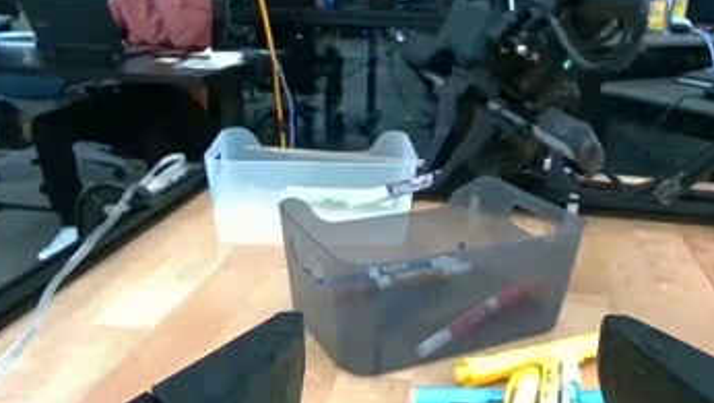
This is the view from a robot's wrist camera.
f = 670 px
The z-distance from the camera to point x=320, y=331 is forty-five centimetres.
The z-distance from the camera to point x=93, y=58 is two hundred twenty-nine centimetres.
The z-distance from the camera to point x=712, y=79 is one hundred twenty-one centimetres.
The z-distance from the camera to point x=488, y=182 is fifty-two centimetres.
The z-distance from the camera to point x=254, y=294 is fifty-three centimetres.
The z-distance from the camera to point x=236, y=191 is sixty-two centimetres.
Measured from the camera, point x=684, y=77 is one hundred twenty-six centimetres away.
